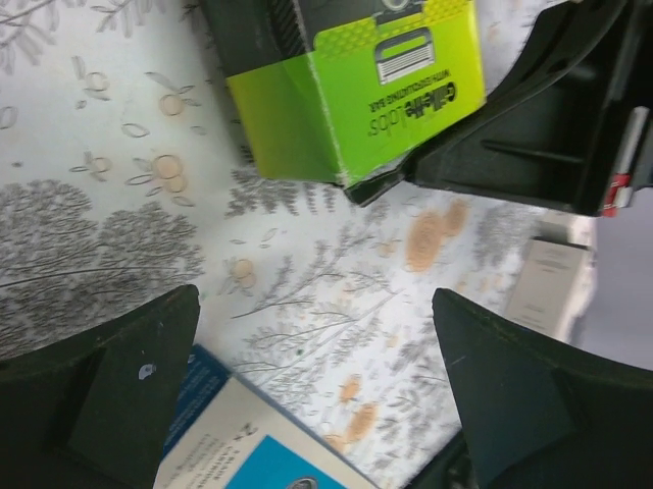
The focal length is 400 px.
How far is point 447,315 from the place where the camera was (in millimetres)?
135

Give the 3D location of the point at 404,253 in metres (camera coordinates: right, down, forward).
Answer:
(0.061, 0.003, 0.282)

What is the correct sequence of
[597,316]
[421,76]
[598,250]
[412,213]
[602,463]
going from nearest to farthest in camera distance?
[602,463], [421,76], [412,213], [598,250], [597,316]

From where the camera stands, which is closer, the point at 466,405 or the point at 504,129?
the point at 466,405

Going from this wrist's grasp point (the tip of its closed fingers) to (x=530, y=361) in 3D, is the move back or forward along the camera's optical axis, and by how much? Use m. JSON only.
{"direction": "back", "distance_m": 0.067}

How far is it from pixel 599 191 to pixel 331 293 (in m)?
0.145

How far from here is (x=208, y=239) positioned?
0.180 m

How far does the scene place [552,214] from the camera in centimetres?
43.2

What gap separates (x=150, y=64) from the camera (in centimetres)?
14.7

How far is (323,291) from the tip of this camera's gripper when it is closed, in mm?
88

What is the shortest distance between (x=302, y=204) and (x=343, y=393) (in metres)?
0.140

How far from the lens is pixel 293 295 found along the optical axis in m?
0.222

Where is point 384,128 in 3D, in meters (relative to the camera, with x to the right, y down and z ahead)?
(0.024, -0.044, 0.147)

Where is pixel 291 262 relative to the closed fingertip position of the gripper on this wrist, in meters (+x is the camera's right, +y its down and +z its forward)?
(-0.013, -0.010, 0.066)

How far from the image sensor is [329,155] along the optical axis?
0.455 ft

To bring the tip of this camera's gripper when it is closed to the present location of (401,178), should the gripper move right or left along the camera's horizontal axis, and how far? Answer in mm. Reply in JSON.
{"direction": "right", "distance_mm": 39}

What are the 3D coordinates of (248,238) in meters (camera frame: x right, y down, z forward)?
(-0.034, -0.005, 0.194)

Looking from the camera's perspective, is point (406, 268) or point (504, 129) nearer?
point (504, 129)

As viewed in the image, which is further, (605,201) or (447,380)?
(447,380)

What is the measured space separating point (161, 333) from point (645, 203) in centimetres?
63.3

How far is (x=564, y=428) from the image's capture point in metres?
0.071

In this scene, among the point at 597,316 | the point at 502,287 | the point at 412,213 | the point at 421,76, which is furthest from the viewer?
the point at 597,316

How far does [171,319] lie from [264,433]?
0.086m

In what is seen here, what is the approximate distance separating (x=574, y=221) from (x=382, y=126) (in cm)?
36.3

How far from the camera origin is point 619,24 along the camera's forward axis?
17.2 cm

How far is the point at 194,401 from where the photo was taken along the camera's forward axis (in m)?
0.158
